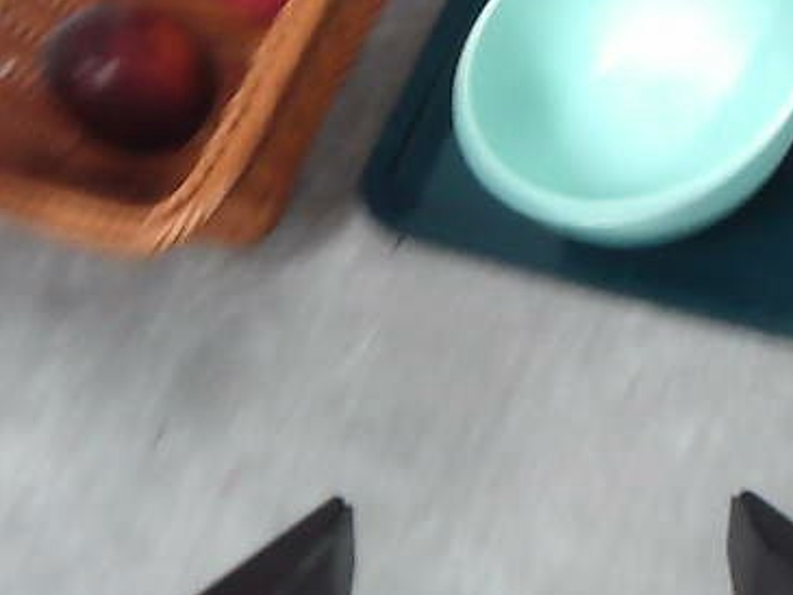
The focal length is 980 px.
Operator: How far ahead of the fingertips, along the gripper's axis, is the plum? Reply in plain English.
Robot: Roughly 32.2 centimeters ahead of the tips.
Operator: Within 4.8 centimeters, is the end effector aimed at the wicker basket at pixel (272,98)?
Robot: No
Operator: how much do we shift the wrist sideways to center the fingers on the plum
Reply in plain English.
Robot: 17.2 centimeters left, approximately.
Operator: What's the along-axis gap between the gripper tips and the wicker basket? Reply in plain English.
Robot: 27.3 centimeters more.
